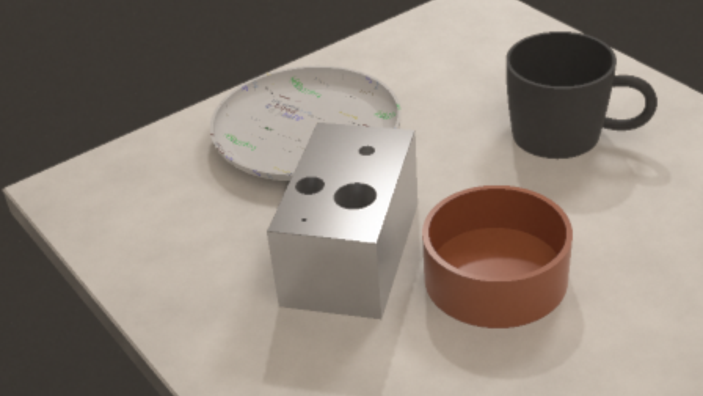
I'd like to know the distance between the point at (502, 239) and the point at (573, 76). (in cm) 20.3
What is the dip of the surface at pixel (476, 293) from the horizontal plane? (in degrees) 90
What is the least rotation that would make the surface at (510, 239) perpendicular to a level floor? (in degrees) 90
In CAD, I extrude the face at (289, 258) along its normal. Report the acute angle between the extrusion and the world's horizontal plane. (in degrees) 0
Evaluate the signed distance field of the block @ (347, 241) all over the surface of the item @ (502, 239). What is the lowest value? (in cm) 2.1
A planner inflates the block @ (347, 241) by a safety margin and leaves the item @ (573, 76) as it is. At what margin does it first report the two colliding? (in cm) 10.9
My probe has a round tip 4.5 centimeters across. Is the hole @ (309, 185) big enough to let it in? No.
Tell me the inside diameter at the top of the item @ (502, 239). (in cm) 10.0
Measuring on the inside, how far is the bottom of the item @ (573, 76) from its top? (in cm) 7.0
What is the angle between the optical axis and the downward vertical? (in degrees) 52
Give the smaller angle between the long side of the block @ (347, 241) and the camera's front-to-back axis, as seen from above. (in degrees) 17
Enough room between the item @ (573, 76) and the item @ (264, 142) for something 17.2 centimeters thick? No.
